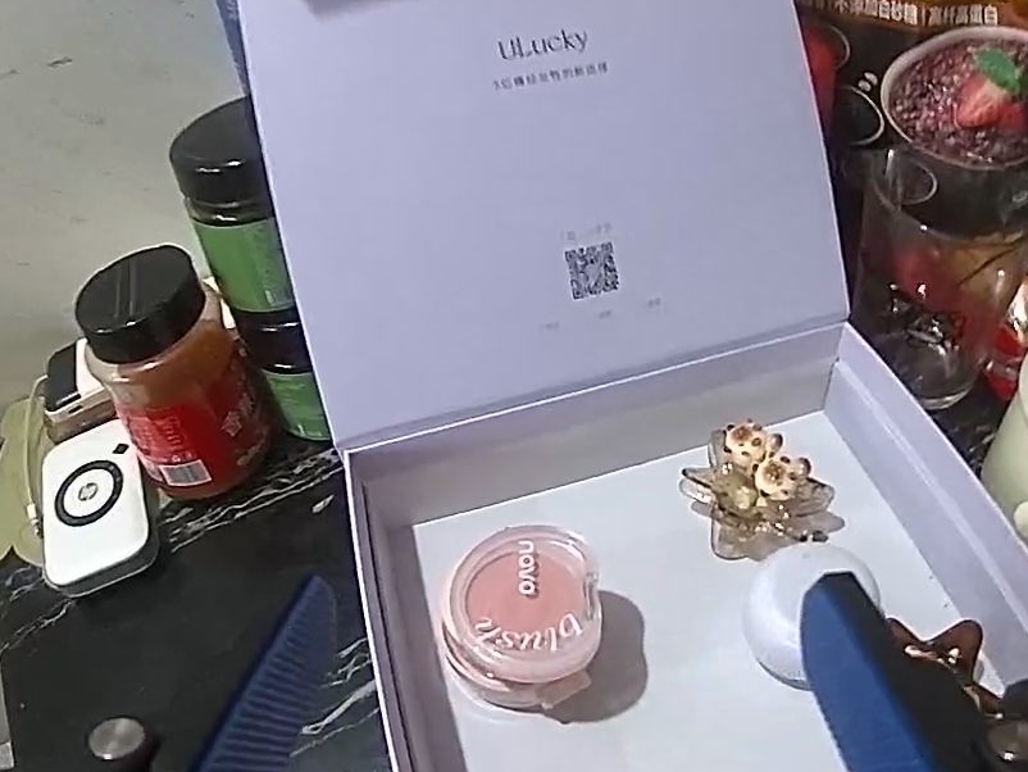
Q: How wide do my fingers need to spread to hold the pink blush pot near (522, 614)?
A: The width of the pink blush pot near (522, 614) is 0.054 meters.
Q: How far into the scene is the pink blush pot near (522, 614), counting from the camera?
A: In camera coordinates, the pink blush pot near (522, 614) has a depth of 0.250 meters.
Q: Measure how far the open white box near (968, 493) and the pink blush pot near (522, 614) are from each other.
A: The segment joining the open white box near (968, 493) and the pink blush pot near (522, 614) has a length of 0.172 meters.
